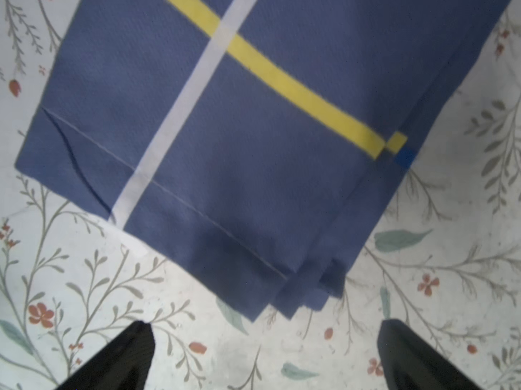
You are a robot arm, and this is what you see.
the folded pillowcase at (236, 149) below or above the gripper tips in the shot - above
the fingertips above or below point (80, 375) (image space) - above
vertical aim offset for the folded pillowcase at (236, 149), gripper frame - 5 cm up
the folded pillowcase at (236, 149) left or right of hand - left
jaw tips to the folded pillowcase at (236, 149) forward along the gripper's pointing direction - 5 cm
